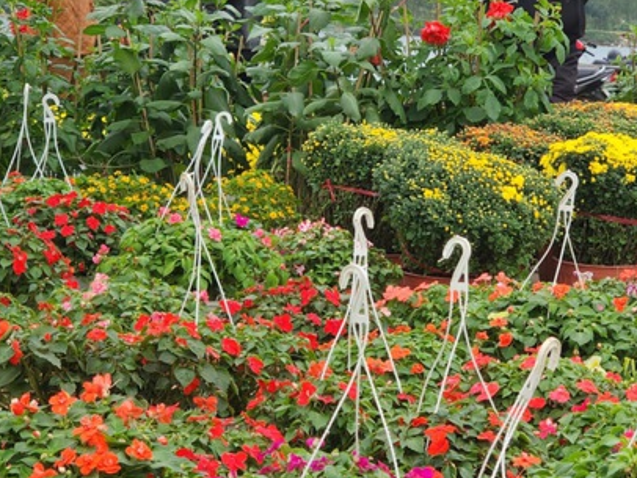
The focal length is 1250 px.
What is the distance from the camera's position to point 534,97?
6.10m

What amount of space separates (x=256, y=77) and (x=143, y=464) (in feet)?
12.2

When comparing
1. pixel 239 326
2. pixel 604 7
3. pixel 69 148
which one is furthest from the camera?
pixel 604 7

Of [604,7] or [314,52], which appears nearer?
[314,52]

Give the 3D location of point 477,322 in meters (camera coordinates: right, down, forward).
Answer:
(0.48, 0.25, 3.73)

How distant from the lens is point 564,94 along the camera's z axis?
678 cm

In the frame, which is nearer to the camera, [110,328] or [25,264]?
[110,328]

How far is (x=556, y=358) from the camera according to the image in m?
2.37

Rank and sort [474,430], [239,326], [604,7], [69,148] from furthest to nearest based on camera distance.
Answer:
[604,7]
[69,148]
[239,326]
[474,430]

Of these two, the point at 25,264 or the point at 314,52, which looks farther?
the point at 314,52

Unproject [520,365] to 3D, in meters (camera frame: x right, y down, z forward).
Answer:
(0.53, 0.34, 3.32)

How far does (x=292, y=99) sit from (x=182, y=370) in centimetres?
270

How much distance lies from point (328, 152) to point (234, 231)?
969 millimetres

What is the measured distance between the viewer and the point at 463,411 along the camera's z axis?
3.00m

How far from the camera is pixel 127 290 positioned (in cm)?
371

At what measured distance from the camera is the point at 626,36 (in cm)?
934

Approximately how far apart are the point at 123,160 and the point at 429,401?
3.22 metres

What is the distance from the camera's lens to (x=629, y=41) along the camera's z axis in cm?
934

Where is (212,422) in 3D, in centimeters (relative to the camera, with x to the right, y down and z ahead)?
(-24, 42, 294)

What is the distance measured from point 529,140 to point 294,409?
9.16ft

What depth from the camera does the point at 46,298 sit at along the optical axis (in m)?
4.29

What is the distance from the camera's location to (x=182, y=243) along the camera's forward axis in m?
4.22

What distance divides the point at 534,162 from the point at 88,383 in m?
2.97
